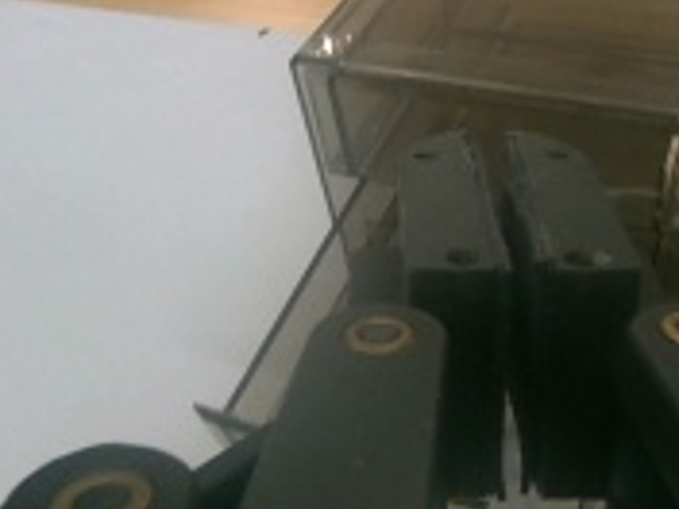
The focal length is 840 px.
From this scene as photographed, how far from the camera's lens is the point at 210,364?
0.266m

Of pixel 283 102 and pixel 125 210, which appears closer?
pixel 125 210

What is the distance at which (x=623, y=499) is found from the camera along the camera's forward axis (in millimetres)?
79

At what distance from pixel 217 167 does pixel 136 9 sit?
16.4cm

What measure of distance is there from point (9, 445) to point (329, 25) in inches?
6.27

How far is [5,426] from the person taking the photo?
265mm

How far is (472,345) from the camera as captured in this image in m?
0.082

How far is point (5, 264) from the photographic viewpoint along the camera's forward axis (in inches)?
12.36

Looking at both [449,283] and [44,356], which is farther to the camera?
[44,356]

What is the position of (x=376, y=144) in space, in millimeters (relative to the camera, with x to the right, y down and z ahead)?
(9, -25, 193)

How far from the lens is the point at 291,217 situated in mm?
303

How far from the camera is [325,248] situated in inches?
7.97

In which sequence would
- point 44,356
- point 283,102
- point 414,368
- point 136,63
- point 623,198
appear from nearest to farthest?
1. point 414,368
2. point 623,198
3. point 44,356
4. point 283,102
5. point 136,63

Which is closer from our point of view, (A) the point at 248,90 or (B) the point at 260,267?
(B) the point at 260,267

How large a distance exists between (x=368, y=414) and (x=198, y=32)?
36.0 centimetres

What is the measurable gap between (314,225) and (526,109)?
141 mm

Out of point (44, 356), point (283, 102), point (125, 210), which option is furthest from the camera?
point (283, 102)

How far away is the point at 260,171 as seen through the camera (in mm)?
324

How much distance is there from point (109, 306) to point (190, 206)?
0.049 metres

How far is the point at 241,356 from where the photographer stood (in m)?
0.266

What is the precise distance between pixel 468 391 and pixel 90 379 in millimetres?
209

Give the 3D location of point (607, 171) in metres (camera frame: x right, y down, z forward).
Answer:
(0.055, -0.017, 0.167)

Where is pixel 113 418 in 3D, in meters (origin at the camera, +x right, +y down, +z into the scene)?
(-0.066, 0.048, 0.260)
